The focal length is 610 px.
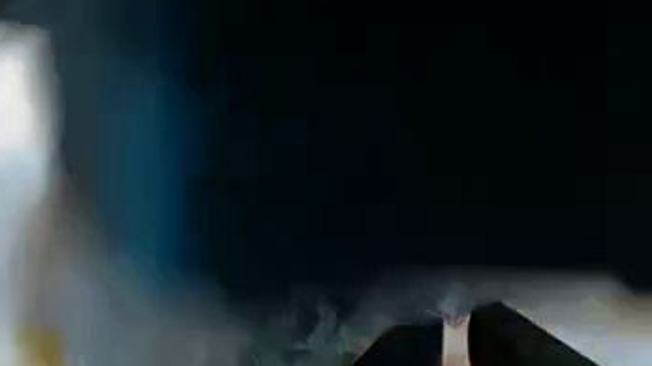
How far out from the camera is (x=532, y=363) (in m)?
0.07

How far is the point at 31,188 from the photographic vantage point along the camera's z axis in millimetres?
274

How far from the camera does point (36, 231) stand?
0.26 m

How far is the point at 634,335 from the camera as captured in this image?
228 mm

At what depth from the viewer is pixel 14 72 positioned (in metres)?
0.33

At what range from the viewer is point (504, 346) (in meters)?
0.08

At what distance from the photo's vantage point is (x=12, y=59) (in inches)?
13.05

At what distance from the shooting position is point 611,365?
0.22 metres
